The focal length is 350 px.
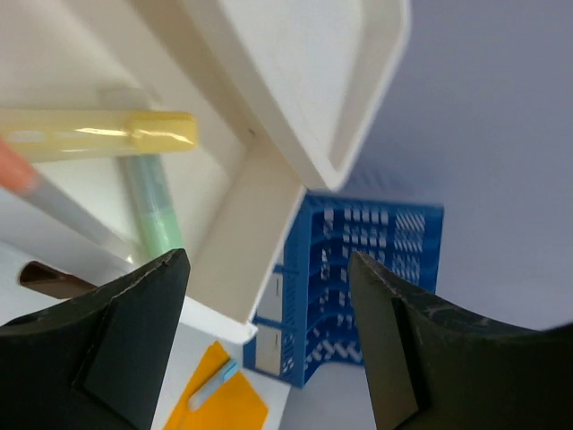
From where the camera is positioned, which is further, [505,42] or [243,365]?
[243,365]

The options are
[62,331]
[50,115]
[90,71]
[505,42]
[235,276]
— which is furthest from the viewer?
[505,42]

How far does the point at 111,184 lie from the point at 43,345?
0.524ft

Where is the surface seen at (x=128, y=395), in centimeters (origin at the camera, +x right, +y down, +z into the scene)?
(-4.1, 4.8, 9.4)

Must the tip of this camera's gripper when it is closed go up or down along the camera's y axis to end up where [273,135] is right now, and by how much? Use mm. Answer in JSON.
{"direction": "up", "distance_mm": 69}

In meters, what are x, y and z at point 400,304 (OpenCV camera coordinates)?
(0.030, 0.022, 0.088)

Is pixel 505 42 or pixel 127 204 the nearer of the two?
pixel 127 204

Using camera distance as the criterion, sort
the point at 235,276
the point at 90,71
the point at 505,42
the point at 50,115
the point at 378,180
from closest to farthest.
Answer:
1. the point at 50,115
2. the point at 90,71
3. the point at 235,276
4. the point at 505,42
5. the point at 378,180

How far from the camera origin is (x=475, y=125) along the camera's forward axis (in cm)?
52.2

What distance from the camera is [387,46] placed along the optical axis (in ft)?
1.052

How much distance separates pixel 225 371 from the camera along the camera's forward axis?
59.0 centimetres

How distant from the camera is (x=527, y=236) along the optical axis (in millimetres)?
714

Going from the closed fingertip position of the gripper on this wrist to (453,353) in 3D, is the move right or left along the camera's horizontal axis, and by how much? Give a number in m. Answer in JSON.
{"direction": "right", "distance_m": 0.035}

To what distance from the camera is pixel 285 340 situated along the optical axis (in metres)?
0.613

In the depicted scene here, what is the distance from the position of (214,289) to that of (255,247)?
4.3 centimetres

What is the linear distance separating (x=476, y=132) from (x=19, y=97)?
56.7 centimetres

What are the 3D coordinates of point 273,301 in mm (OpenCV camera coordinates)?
(-11, 144, 613)

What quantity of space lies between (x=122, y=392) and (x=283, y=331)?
546 mm

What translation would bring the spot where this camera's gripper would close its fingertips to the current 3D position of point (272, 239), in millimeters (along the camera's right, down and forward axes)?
(0, -1, 117)

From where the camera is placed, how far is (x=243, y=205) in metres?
0.287

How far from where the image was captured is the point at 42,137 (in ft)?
0.507

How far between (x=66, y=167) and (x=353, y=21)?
0.252m

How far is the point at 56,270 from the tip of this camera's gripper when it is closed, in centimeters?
9.3

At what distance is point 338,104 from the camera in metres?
0.291

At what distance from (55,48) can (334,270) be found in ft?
1.923

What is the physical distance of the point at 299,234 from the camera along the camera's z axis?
57.0 centimetres

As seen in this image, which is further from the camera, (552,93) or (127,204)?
(552,93)
